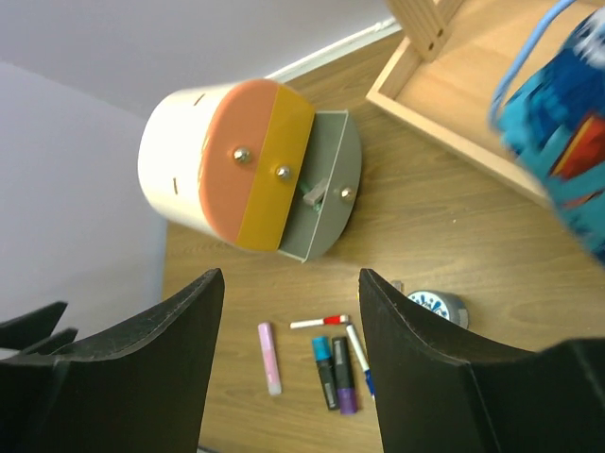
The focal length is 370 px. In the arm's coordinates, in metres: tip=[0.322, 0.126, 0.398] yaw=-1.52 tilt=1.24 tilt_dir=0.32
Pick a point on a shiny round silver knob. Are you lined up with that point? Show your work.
Shiny round silver knob: at (242, 156)
Where the gripper would land, going straight down: (498, 311)
Gap right in the picture ≈ -0.217 m
Gap up in the picture ≈ 0.189 m
Picture right, in the arm's axes = (cos(yaw), sin(yaw)) = (cos(-1.52), sin(-1.52)) = (0.051, -0.999)
Picture up, in the arm's axes = (-sin(yaw), cos(yaw)) = (0.999, 0.051)
Move = gap right · picture right + gap up · picture up = -0.217 · (0.051, -0.999) + 0.189 · (0.999, 0.051) = (0.178, 0.226) m
Target = tip + move = (0.322, 0.126) + (0.178, 0.226) = (0.500, 0.352) m
Length of the move = √(0.178² + 0.226²) = 0.288 m
Lined up (within 0.02 m)? 0.288 ≥ 0.02, so no
